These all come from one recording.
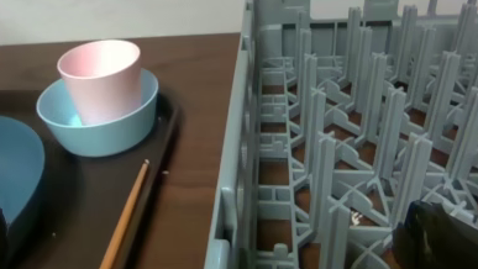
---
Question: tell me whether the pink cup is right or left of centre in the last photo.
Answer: left

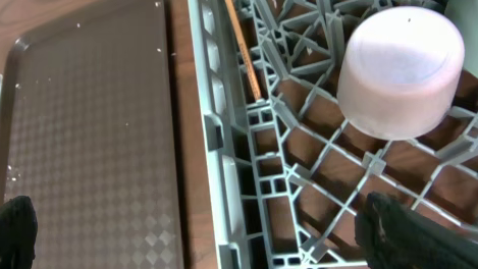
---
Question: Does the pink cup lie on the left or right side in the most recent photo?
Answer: right

